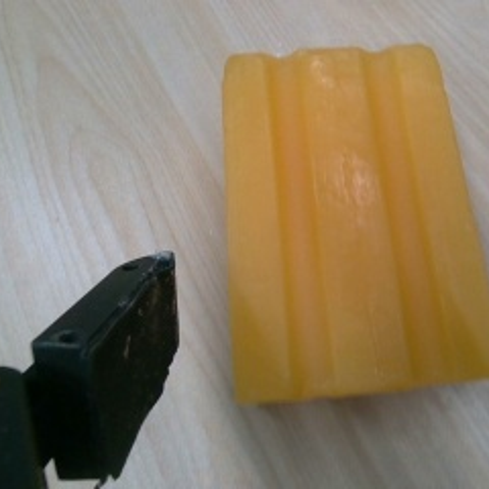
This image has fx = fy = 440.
Input: What's the z-distance of the orange ridged block from the camera?
A: 2.6 inches
B: 5.0 inches
Output: B: 5.0 inches
Input: What's the actual width across the orange ridged block?
A: 5.2 inches
B: 2.8 inches
Output: B: 2.8 inches
